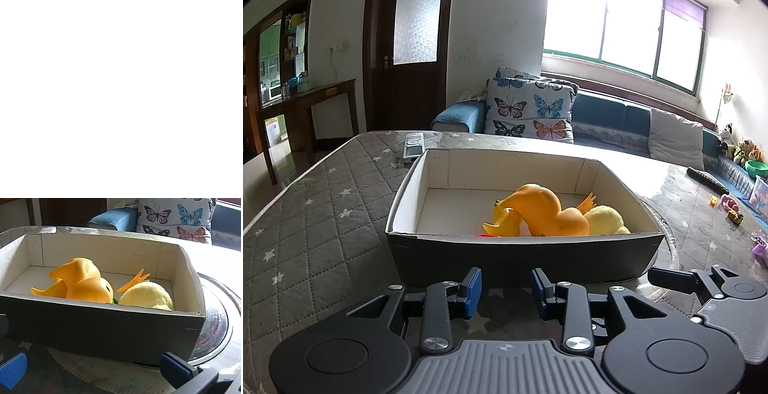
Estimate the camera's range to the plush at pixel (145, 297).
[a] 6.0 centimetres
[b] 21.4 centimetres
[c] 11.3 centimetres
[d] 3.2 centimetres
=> b
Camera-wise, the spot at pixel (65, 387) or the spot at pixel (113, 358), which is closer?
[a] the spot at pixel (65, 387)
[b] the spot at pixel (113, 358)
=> a
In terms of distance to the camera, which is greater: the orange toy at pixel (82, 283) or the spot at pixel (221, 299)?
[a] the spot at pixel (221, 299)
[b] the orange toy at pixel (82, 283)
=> a
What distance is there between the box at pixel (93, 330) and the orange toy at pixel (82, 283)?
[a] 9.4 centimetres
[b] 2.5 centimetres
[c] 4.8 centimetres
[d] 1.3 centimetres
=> c
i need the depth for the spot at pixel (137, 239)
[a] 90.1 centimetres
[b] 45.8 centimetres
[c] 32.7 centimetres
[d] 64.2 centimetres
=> c
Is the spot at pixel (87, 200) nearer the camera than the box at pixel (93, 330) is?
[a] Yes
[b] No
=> b
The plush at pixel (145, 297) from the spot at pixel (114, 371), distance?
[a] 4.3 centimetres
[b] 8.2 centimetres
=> b
